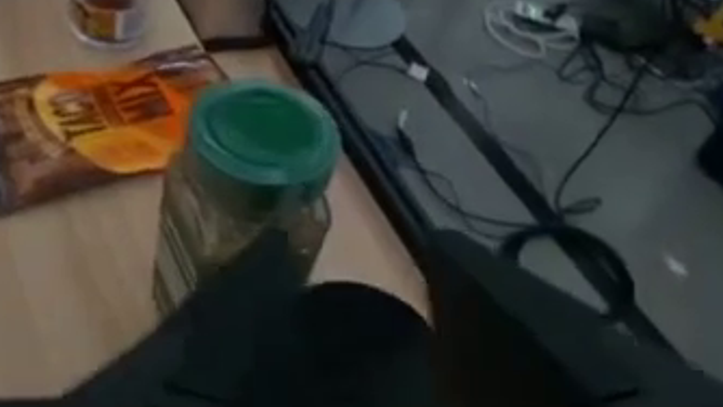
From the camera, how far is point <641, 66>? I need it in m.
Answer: 2.4
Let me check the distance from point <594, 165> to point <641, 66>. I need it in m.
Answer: 0.6
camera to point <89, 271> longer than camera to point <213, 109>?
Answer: yes
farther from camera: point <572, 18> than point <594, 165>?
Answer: yes
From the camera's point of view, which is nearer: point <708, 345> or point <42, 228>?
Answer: point <42, 228>
